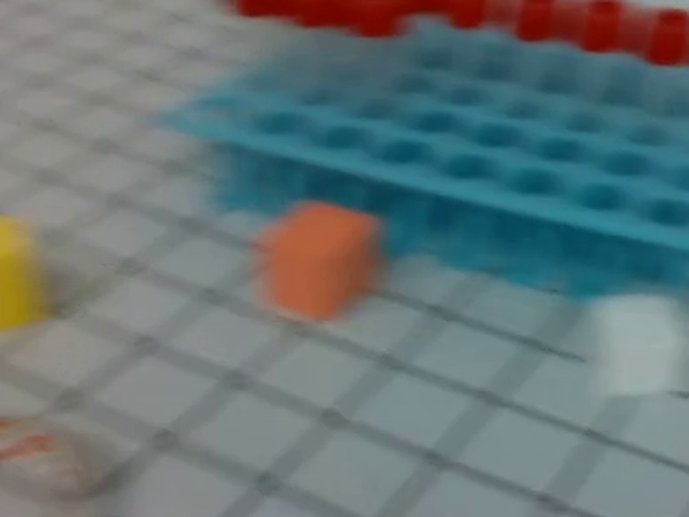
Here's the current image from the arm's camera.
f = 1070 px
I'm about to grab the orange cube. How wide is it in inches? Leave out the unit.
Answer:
1.9
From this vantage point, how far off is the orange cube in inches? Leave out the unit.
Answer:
16.3
